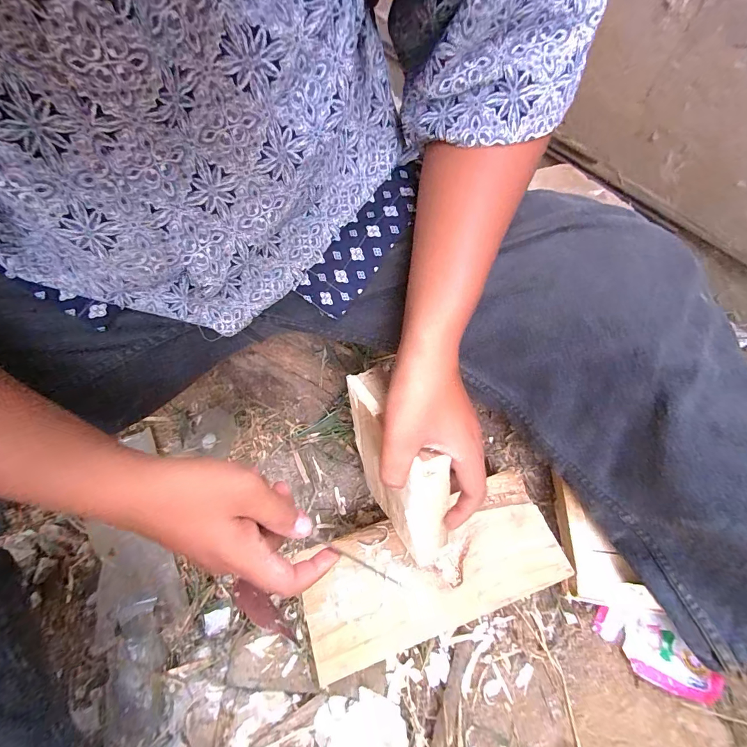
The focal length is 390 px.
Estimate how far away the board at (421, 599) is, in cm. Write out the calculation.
Endpoints: (307, 632), (548, 525)
Actual size ≈ 27.1 cm
Size in the image = √((548 − 307)² + (632 − 525)²) = 264 px
Distance from the camera = focal length × actual size ÷ size in the image = 390 × 27.1 ÷ 264 = 40.0 cm
